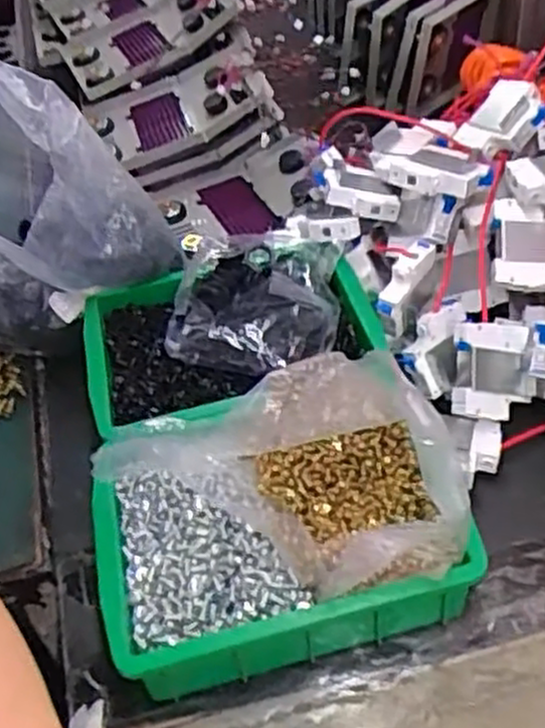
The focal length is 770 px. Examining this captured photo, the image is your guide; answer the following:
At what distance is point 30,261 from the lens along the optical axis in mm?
663

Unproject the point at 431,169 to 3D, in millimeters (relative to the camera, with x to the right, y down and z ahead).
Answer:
(139, -170, 663)

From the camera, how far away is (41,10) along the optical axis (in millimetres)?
1148

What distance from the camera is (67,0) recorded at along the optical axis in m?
1.136

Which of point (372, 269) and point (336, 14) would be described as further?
point (336, 14)

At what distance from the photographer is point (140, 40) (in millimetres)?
1015

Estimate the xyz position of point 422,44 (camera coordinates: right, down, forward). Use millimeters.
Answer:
(190, -402, 943)

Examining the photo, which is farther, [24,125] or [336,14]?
[336,14]

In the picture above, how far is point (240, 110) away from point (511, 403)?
1.508ft

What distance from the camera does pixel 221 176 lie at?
0.915 meters

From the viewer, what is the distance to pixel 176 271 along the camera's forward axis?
2.425ft

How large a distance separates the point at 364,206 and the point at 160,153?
0.964ft

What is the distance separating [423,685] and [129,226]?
0.437 metres

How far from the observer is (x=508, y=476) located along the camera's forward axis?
2.101 feet

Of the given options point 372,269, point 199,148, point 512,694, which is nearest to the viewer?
point 512,694

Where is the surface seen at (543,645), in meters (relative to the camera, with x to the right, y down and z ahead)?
(0.185, 0.190, 0.556)

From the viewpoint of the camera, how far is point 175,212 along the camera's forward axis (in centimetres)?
88.8

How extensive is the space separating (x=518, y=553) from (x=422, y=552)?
119mm

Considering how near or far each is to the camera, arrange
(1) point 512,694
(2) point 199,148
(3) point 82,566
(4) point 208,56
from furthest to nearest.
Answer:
(4) point 208,56 > (2) point 199,148 > (3) point 82,566 > (1) point 512,694

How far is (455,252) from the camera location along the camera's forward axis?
71.7 centimetres

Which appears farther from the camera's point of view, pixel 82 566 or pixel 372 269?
pixel 372 269

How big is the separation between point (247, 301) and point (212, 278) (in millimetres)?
62

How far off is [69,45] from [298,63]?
32.6 centimetres
